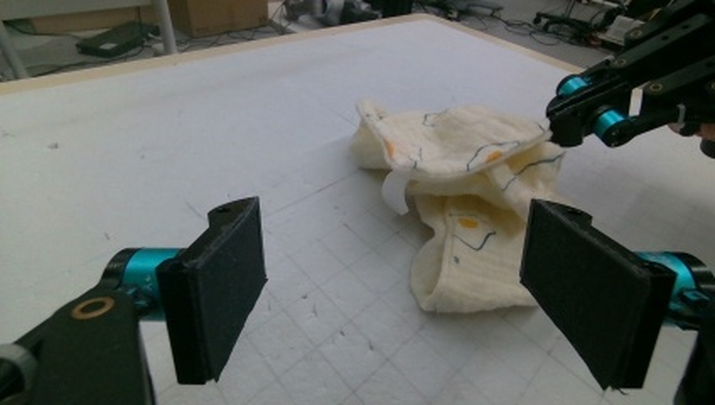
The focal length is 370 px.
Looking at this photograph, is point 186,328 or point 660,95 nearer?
point 186,328

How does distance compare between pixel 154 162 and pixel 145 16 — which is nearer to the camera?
pixel 154 162

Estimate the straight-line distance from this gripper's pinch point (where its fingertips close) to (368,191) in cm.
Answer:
12.8

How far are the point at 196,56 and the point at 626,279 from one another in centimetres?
41.3

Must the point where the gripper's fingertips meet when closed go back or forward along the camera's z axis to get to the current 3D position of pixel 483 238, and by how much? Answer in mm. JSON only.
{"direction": "forward", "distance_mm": 61}

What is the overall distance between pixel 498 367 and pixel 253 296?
0.122m

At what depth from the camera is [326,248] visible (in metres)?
0.201

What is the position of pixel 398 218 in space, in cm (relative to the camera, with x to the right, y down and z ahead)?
(2.5, 1.0, 22.4)

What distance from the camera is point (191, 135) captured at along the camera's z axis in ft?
0.876

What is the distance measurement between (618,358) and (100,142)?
29.9 centimetres

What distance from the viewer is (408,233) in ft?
0.707

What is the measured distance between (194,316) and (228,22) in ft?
8.297

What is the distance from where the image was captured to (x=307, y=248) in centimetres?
19.9

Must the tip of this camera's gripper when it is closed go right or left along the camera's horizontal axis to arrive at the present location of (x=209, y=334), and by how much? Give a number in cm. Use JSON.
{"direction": "left", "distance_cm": 3.8}

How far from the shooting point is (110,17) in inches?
76.78

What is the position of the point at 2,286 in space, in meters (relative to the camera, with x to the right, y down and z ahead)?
(-0.160, 0.038, 0.164)

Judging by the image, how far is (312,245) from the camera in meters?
0.201

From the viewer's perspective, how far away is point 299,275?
18.5cm

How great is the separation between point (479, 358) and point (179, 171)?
20.5 centimetres

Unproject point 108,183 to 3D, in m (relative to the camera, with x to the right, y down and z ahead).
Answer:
(-0.151, -0.012, 0.221)

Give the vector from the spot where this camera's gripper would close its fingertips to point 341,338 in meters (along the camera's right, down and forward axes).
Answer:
(-0.017, 0.053, 0.049)

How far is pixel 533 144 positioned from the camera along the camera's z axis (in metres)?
0.180

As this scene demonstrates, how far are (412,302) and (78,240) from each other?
0.173m

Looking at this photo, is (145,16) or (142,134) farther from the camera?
(145,16)

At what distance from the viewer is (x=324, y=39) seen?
1.478 ft

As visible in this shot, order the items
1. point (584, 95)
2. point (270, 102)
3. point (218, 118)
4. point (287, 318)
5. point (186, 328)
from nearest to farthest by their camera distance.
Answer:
point (186, 328)
point (287, 318)
point (584, 95)
point (218, 118)
point (270, 102)

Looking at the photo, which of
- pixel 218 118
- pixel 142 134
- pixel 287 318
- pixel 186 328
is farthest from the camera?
pixel 218 118
